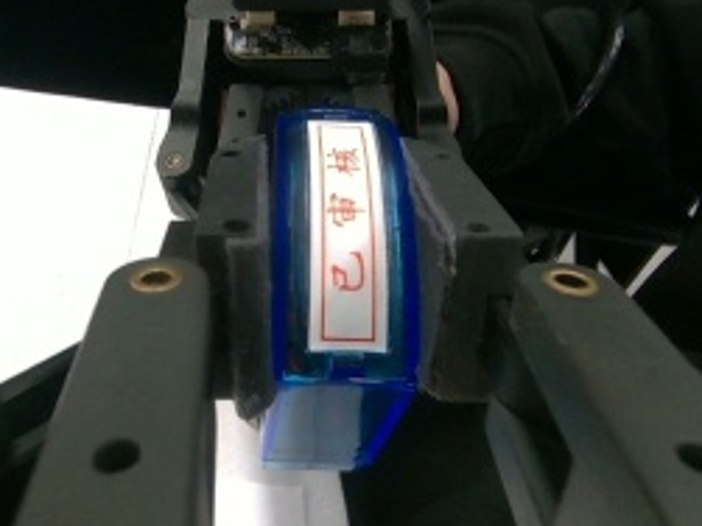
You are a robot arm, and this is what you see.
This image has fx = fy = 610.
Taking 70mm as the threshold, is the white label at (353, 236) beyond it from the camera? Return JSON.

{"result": true}

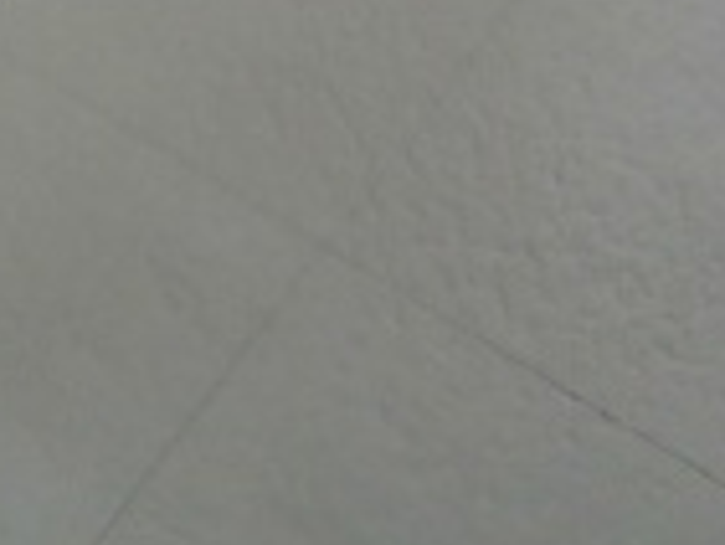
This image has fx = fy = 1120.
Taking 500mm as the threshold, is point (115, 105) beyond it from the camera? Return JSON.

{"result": false}

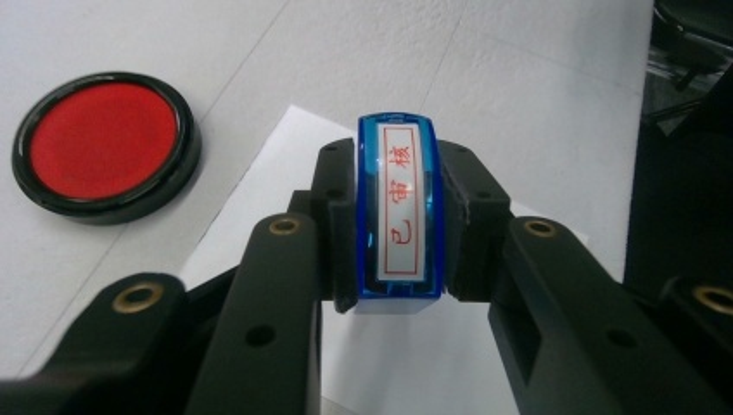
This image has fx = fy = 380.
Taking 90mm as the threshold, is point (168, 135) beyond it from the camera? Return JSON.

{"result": true}

